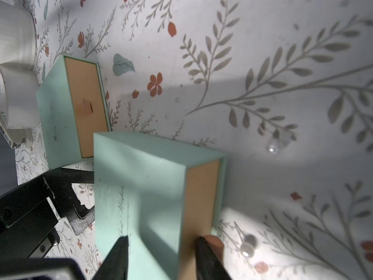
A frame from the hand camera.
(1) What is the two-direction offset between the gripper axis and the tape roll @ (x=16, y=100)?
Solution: left 23.1 centimeters / up 2.4 centimeters
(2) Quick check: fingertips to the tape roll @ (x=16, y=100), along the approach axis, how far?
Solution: approx. 21.3 centimeters
